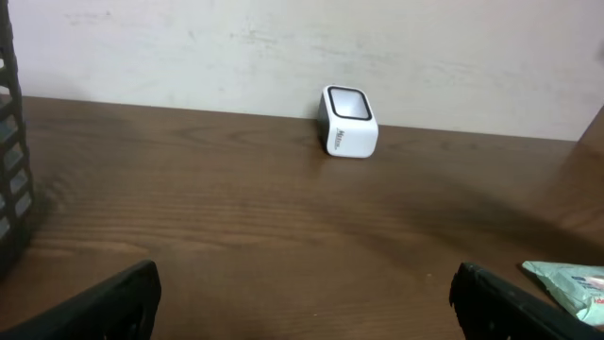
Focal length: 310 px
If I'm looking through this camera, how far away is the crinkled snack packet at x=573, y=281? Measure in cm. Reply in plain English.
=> I'd estimate 33.0 centimeters.
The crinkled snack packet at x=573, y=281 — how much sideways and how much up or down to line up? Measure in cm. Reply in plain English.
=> Adjust 29.2 centimeters to the right and 18.1 centimeters down.
